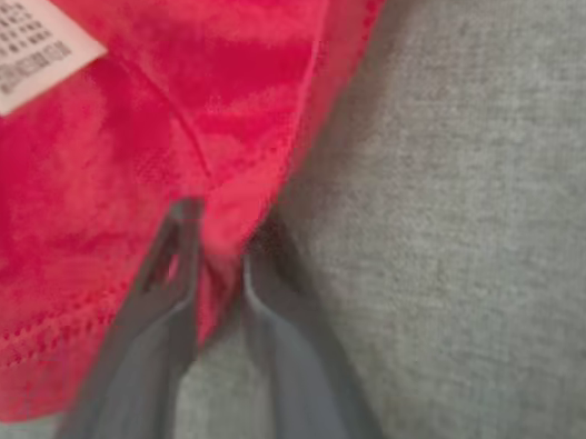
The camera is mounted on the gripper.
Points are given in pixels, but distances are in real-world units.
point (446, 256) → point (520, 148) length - 0.02 metres
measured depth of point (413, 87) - 0.10 metres
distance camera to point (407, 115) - 0.10 metres
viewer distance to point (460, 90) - 0.09 metres
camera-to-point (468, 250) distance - 0.09 metres
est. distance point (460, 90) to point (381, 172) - 0.02 metres
